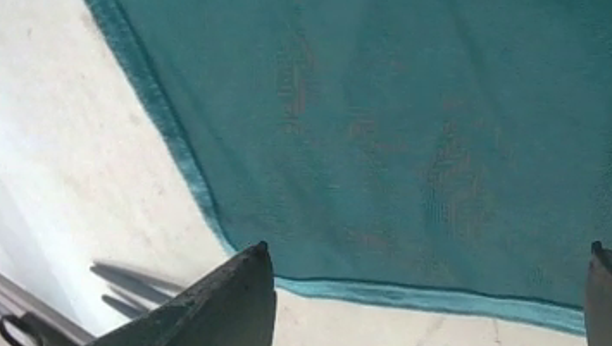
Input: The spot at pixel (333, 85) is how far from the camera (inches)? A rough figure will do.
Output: approx. 8 in
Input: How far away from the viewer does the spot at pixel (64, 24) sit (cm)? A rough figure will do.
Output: approx. 32 cm
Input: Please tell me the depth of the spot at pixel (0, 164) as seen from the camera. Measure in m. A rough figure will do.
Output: approx. 0.51 m
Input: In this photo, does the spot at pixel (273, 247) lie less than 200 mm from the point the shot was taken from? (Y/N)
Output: N
